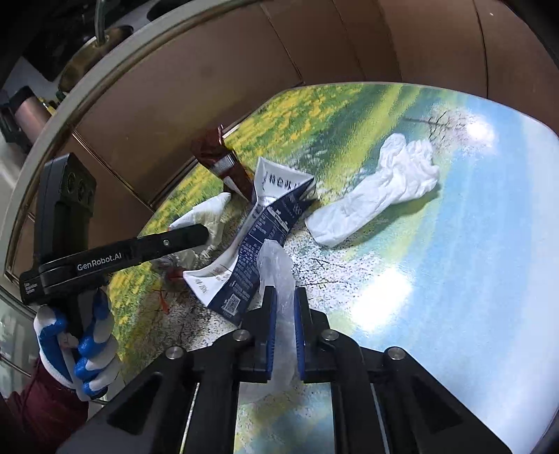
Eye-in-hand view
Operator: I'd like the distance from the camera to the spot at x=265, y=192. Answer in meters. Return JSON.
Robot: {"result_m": 0.174}
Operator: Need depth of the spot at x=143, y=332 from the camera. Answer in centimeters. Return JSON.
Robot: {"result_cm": 20.0}
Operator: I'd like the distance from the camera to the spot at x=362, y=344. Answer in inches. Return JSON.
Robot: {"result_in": 4.4}
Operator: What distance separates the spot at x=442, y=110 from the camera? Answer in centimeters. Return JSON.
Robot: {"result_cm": 18.6}
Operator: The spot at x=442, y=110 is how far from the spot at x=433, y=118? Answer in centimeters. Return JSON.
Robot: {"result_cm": 3.1}
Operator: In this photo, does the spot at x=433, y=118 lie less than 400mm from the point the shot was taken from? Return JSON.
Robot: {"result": true}
